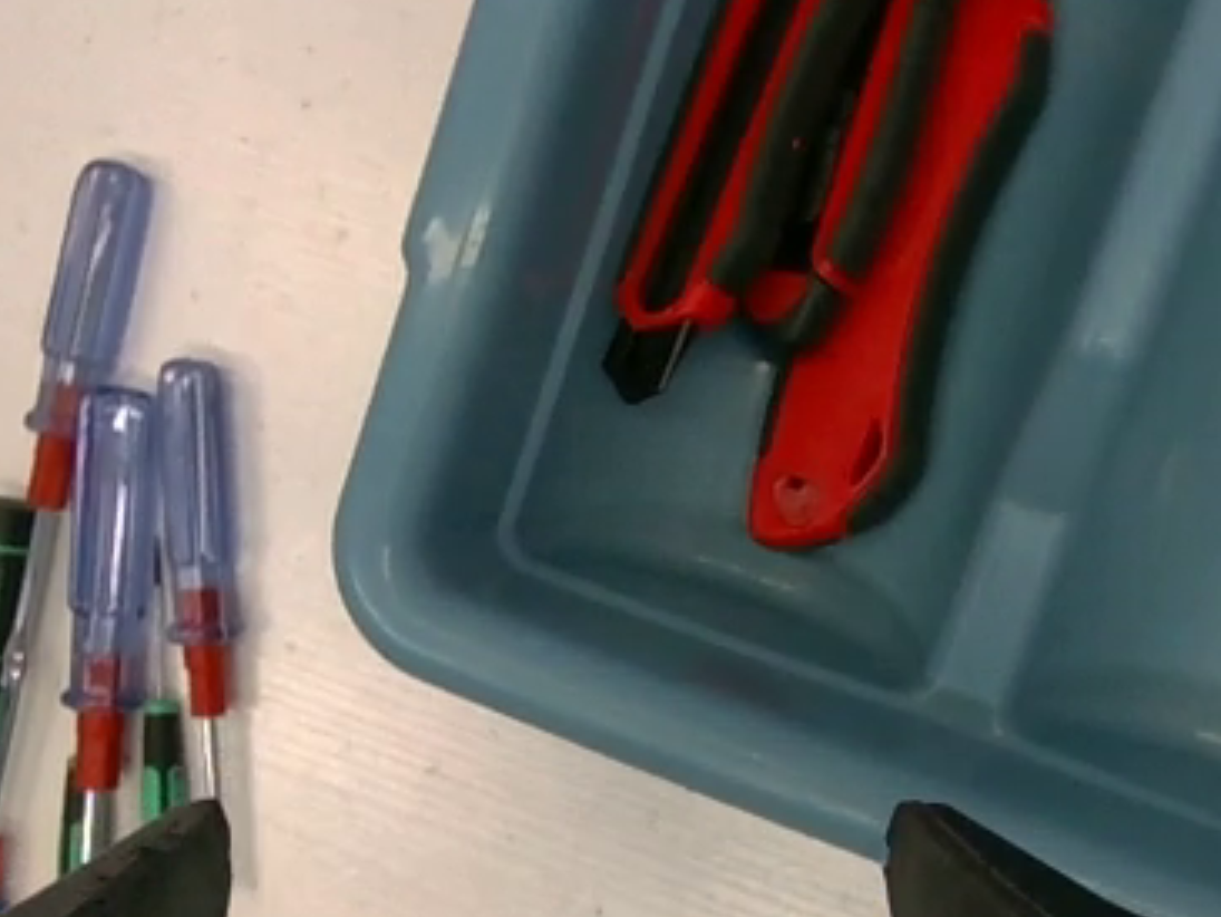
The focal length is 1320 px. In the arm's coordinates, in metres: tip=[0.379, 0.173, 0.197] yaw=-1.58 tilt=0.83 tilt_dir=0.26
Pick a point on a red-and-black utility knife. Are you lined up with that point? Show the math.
Red-and-black utility knife: pixel (844, 436)
Going straight down, the gripper lands at: (724, 718)
Offset right in the image ≈ 0.018 m
Offset up in the image ≈ 0.060 m
Image right, in the arm's axes = (cos(yaw), sin(yaw)) = (cos(-1.58), sin(-1.58)) = (-0.009, -1.000)
Image up, in the arm's axes = (-sin(yaw), cos(yaw)) = (1.000, -0.009)
Move = offset right * image right + offset up * image up = 0.018 * (-0.009, -1.000) + 0.060 * (1.000, -0.009) = (0.060, -0.019) m
Goal = tip + move = (0.379, 0.173) + (0.060, -0.019) = (0.439, 0.154) m
Distance to move = sqrt(0.060^2 + (-0.019)^2) = 0.063 m
Lined up (within 0.02 m)? 0.063 >= 0.02, so no
